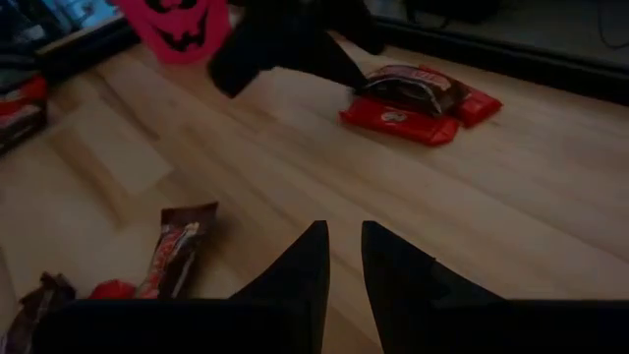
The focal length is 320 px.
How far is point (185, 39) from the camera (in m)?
0.389
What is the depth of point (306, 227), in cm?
21.3
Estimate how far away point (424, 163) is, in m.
0.231
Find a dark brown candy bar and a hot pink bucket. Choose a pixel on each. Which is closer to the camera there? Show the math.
Dark brown candy bar: pixel (418, 89), depth ≈ 24.8 cm
Hot pink bucket: pixel (182, 28), depth ≈ 37.9 cm
Compare the depths: 24.8 < 37.9
Closer: dark brown candy bar
